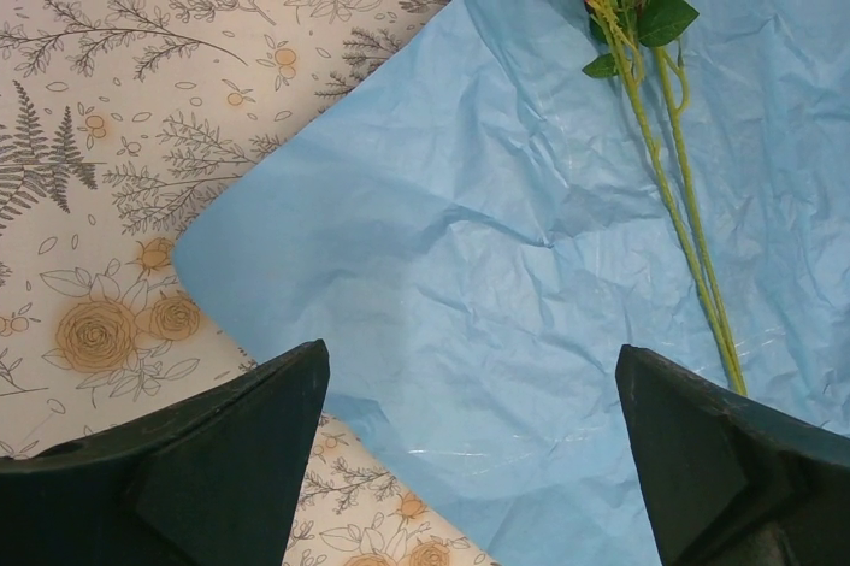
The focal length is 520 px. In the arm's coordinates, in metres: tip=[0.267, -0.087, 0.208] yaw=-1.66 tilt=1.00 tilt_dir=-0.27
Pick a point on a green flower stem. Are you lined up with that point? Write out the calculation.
Green flower stem: at (663, 60)
Where the gripper would land, going straight down: (400, 351)
Offset right in the image ≈ 0.188 m
Offset up in the image ≈ 0.212 m
Image right, in the arm's axes = (cos(yaw), sin(yaw)) = (cos(-1.66), sin(-1.66)) = (-0.089, -0.996)
Image up, in the arm's axes = (-sin(yaw), cos(yaw)) = (0.996, -0.089)
Move = offset right * image right + offset up * image up = 0.188 * (-0.089, -0.996) + 0.212 * (0.996, -0.089) = (0.194, -0.206) m
New position = tip + move = (0.267, -0.087) + (0.194, -0.206) = (0.461, -0.293) m
Distance to move = sqrt(0.194^2 + (-0.206)^2) = 0.283 m
Lined up (within 0.02 m)? 0.283 >= 0.02, so no
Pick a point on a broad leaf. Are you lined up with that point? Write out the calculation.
Broad leaf: at (600, 69)
Where the gripper would land, going straight down: (400, 351)
Offset right in the image ≈ 0.143 m
Offset up in the image ≈ 0.206 m
Image right, in the arm's axes = (cos(yaw), sin(yaw)) = (cos(-1.66), sin(-1.66)) = (-0.089, -0.996)
Image up, in the arm's axes = (-sin(yaw), cos(yaw)) = (0.996, -0.089)
Move = offset right * image right + offset up * image up = 0.143 * (-0.089, -0.996) + 0.206 * (0.996, -0.089) = (0.192, -0.161) m
New position = tip + move = (0.267, -0.087) + (0.192, -0.161) = (0.459, -0.248) m
Distance to move = sqrt(0.192^2 + (-0.161)^2) = 0.251 m
Lined up (within 0.02 m)? 0.251 >= 0.02, so no
